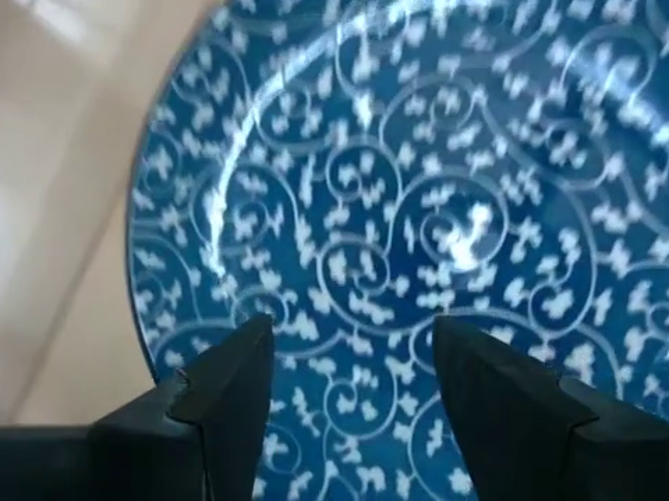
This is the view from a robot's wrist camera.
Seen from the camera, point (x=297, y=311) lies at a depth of 162 millimetres.
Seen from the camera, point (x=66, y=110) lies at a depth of 187 millimetres.
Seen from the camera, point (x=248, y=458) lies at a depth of 79 millimetres.
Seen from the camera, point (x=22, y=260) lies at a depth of 188 millimetres.
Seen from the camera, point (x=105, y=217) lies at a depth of 183 millimetres.
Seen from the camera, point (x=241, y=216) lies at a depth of 166 millimetres.
